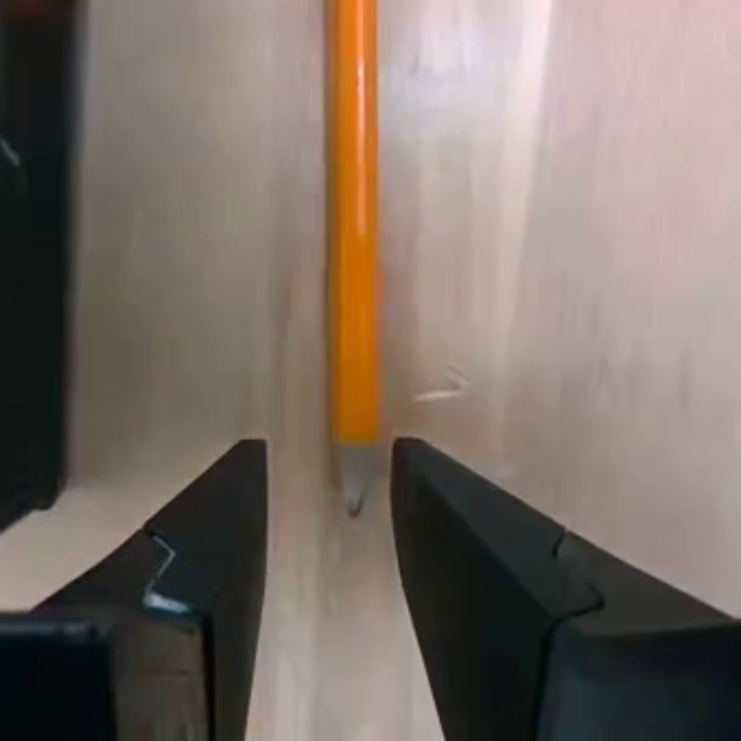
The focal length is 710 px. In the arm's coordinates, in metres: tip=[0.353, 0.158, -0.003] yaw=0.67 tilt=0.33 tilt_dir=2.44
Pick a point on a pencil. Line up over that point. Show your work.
Pencil: at (353, 215)
Where the gripper would land: (342, 466)
Gap right in the picture ≈ 0.002 m
Gap up in the picture ≈ 0.041 m
Picture right, in the arm's axes = (cos(yaw), sin(yaw)) = (cos(0.67), sin(0.67)) = (0.784, 0.621)
Picture up, in the arm's axes = (-sin(yaw), cos(yaw)) = (-0.621, 0.784)
Move = gap right × picture right + gap up × picture up = 0.002 × (0.784, 0.621) + 0.041 × (-0.621, 0.784) = (-0.024, 0.033) m
Target = tip + move = (0.353, 0.158) + (-0.024, 0.033) = (0.329, 0.191) m
Distance to move = √((-0.024)² + 0.033²) = 0.041 m
Lined up before moving (within 0.02 m)? 0.041 ≥ 0.02, so no
